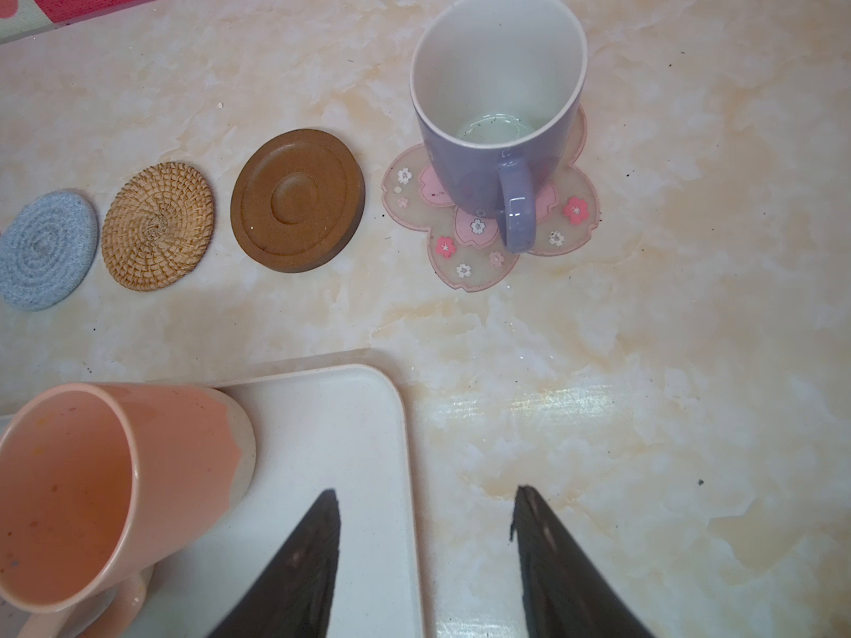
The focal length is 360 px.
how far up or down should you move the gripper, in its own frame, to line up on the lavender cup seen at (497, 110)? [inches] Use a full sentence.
For the arm to point straight at the lavender cup seen at (497, 110), its up/down shift in the gripper's own frame is 3.6 inches up.
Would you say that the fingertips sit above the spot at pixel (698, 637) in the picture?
Yes.
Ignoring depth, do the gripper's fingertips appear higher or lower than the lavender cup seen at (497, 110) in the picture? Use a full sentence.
The gripper's fingertips are lower in the picture.
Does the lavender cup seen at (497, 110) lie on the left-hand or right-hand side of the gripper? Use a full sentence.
Measured against the claw, the lavender cup seen at (497, 110) lies right.
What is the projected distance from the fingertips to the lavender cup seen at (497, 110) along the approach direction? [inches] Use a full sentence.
In the pointing direction, the distance still to close between the jaws and the lavender cup seen at (497, 110) is 8.6 inches.
